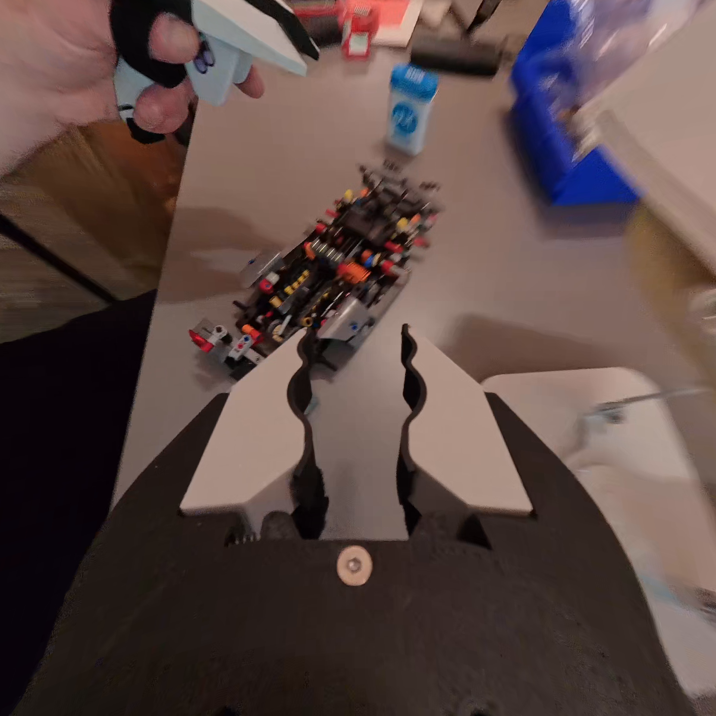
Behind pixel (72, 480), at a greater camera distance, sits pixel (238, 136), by 10.7 centimeters.
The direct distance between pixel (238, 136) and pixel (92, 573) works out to 47.4 centimeters.
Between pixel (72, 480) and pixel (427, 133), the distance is 55.7 centimeters.
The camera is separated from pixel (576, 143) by 36.1 centimeters.
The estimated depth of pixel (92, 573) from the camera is 5.2 centimeters.
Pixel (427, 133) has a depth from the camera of 39.8 centimeters.
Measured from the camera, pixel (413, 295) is 31.0 centimeters away.
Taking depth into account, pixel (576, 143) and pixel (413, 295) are 28.7 centimeters apart.
